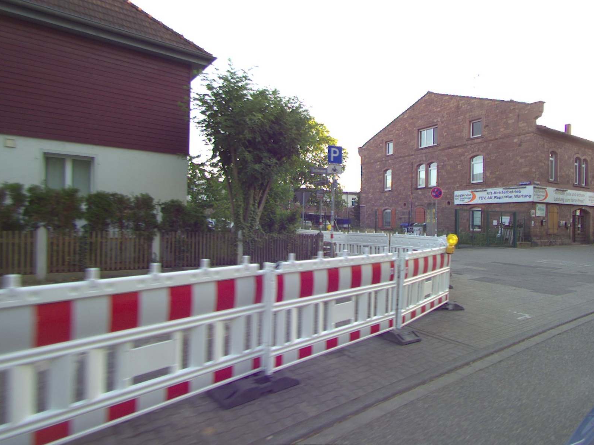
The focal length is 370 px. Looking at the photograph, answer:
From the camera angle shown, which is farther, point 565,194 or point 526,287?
point 565,194

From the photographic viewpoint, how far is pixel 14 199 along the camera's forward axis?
7.56 metres

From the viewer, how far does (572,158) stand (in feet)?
84.8

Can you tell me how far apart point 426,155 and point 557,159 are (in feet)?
31.3

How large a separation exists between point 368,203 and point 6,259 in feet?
109

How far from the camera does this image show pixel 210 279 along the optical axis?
29.6 ft

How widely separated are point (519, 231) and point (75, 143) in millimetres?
24563

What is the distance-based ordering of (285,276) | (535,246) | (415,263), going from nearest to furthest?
(415,263)
(285,276)
(535,246)

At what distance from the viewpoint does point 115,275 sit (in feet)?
28.2

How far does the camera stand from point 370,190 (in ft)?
123

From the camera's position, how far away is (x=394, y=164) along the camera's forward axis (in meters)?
34.6

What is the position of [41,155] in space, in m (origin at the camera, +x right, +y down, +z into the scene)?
(-6.15, -1.57, 9.19)

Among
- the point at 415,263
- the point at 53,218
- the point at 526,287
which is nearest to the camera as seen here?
the point at 415,263

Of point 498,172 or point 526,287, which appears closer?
point 526,287

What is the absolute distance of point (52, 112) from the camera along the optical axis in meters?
9.26

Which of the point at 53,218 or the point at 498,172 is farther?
the point at 498,172

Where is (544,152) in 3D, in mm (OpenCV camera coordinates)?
(16648, -4500, 23907)

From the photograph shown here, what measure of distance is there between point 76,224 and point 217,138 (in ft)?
12.0

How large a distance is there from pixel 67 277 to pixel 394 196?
3031cm

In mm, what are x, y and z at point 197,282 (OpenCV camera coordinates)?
(-2311, 1338, 8730)

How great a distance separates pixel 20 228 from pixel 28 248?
1.37ft

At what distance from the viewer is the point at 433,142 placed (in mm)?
30957

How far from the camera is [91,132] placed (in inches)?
382
